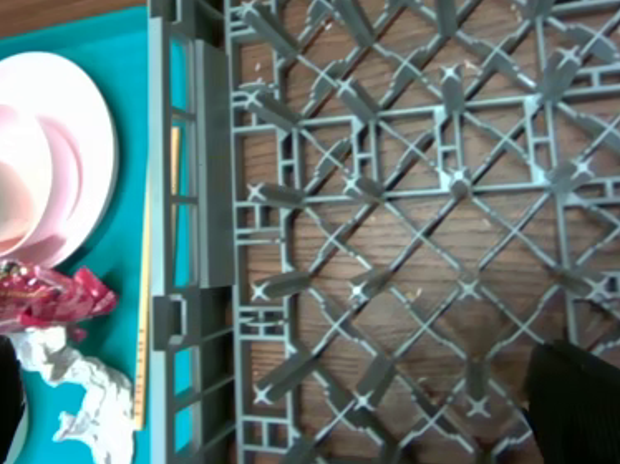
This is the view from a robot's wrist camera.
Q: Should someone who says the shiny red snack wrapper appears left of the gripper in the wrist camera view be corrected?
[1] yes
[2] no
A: 2
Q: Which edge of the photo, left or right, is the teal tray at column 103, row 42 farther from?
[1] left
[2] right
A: 2
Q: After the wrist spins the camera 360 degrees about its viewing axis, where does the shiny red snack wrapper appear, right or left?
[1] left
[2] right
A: 1
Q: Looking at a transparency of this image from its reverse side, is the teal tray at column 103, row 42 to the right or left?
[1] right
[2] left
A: 1
